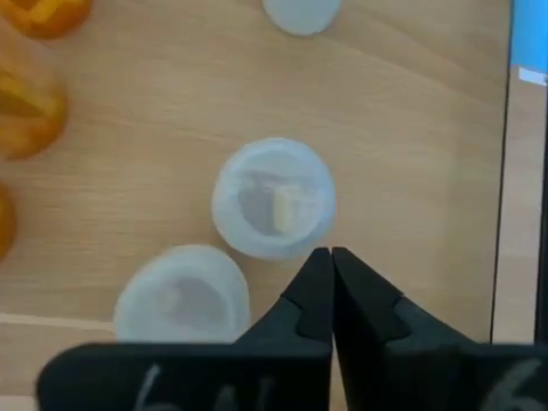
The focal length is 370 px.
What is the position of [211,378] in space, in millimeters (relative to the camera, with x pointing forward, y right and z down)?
(35, -6, 16)

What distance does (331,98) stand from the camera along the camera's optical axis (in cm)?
15.8

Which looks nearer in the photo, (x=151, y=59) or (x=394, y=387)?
(x=394, y=387)

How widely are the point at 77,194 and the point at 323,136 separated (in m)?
0.099

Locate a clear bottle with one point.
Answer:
[311,233]

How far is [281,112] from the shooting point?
0.154 meters

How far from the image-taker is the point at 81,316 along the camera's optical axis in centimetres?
14.0

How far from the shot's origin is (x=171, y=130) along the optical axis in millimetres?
149

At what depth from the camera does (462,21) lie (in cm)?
16.9

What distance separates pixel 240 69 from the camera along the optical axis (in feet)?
0.505

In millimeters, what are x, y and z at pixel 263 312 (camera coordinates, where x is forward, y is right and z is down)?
(148, -4, 42)

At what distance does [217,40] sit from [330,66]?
0.049 metres

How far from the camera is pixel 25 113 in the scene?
141 mm

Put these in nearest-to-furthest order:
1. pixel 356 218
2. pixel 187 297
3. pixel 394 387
pixel 394 387, pixel 187 297, pixel 356 218

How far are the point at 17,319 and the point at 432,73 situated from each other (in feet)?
0.638

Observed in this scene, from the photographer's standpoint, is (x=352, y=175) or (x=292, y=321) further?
(x=352, y=175)

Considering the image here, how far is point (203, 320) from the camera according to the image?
0.134 m

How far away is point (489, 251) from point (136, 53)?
0.567 feet
